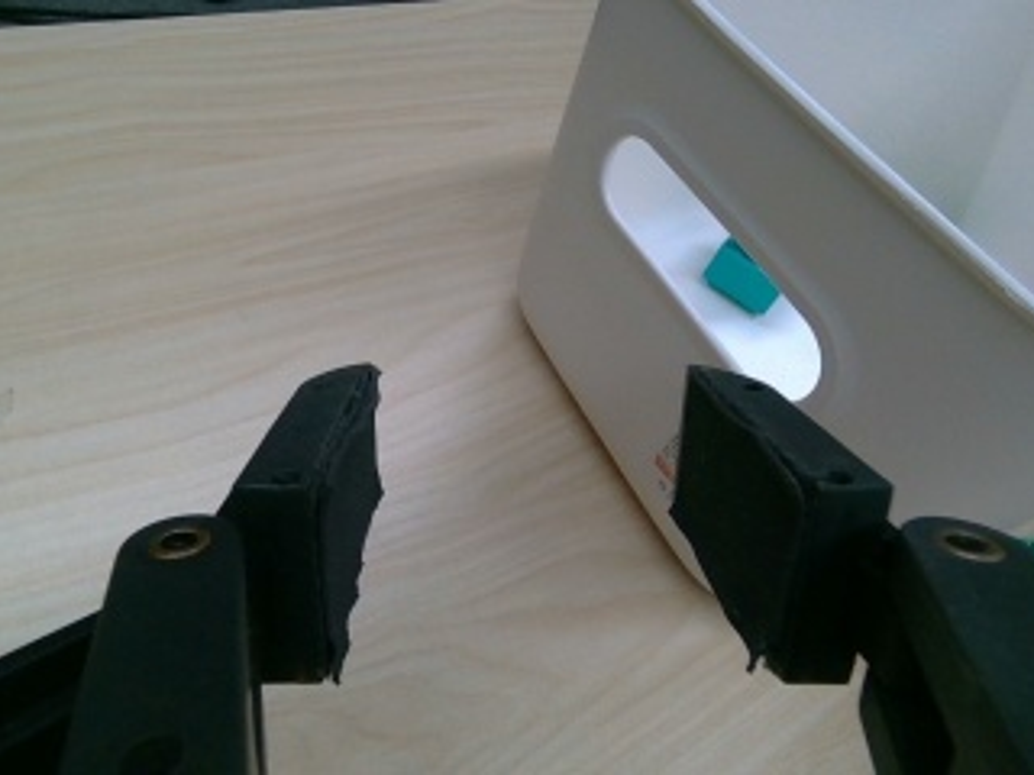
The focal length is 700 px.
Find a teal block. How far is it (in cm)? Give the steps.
Location: (738, 279)
Edges: (714, 255), (767, 308)
Span in pixels = sqrt((767 - 714)**2 + (308 - 255)**2) = 75 px
Actual span ~ 3.3 cm
Depth = focal length * actual span / span in pixels = 700 * 3.3 / 75 = 30.8 cm
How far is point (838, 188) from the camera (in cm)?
13.8
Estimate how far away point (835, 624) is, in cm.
7.7
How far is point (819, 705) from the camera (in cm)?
22.5
